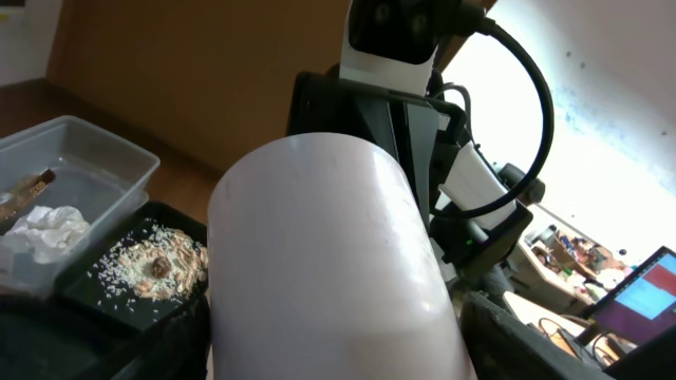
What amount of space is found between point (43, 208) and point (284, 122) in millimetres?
530

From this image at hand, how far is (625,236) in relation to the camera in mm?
2816

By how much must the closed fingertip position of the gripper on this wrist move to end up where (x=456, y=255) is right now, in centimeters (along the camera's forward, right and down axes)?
(36.9, 16.1, 5.5)

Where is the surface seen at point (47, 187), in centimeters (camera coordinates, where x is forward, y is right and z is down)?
(60.8, -52.3, -0.6)

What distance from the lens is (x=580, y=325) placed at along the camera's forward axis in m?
1.624

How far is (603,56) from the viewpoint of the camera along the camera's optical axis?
2.202 m

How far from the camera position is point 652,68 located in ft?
7.250

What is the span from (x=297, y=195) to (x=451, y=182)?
1.028 feet

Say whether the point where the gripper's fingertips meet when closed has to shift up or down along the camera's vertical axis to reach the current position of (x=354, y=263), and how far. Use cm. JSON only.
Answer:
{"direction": "up", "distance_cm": 1.8}

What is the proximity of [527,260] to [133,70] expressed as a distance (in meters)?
2.837

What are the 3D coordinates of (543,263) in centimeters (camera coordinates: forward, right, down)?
(278.5, 167.3, 59.6)

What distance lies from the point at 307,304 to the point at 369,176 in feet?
0.127

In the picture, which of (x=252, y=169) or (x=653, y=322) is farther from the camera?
(x=653, y=322)

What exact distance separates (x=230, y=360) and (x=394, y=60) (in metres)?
0.160

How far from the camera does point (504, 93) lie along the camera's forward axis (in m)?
2.477

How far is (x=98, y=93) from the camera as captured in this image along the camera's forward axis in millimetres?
885

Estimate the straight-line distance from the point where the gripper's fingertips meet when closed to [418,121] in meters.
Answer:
0.102

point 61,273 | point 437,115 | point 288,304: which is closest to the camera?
point 288,304

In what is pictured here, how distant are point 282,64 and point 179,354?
0.843m

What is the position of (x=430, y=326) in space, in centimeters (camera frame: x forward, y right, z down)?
(7.3, 2.0, 2.9)

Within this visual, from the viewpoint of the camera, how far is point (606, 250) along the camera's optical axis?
285.5 centimetres

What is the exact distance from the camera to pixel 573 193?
105.68 inches

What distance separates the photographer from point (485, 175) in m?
0.378

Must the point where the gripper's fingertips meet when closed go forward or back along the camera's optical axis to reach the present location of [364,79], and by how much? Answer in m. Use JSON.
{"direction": "forward", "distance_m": 0.091}

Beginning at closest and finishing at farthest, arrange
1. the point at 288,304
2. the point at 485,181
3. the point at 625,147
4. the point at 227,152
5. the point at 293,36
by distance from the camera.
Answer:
the point at 288,304
the point at 485,181
the point at 293,36
the point at 227,152
the point at 625,147

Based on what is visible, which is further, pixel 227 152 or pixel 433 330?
pixel 227 152

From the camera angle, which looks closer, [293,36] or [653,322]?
[293,36]
